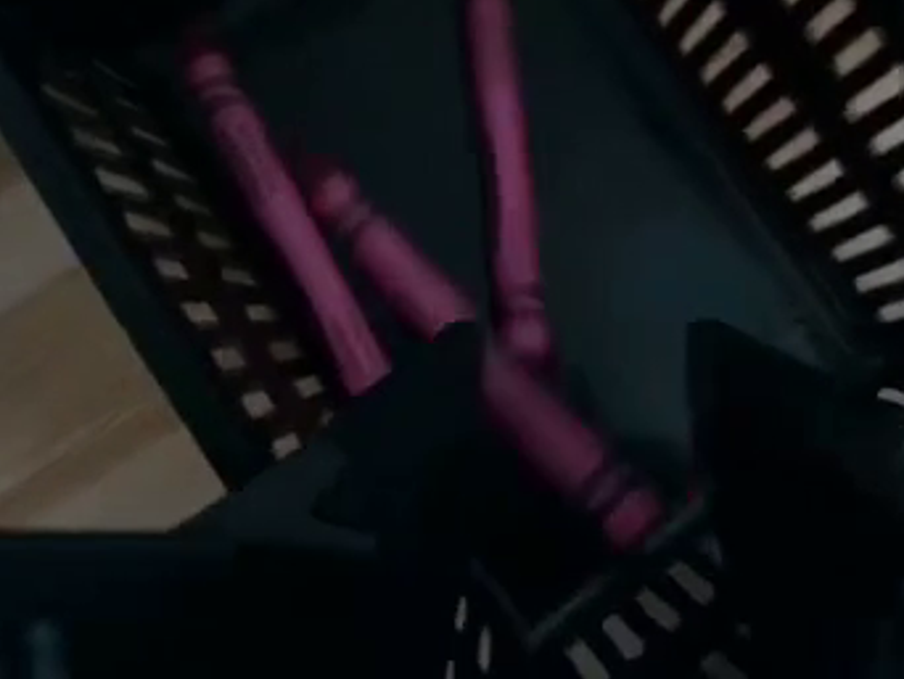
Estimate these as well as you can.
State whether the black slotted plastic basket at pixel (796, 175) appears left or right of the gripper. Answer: right
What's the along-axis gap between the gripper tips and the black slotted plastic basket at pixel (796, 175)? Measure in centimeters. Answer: around 5.1 centimeters
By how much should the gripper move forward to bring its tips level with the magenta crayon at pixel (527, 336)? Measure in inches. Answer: around 1.5 inches
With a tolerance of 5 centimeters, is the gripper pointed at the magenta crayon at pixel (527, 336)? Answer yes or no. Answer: yes
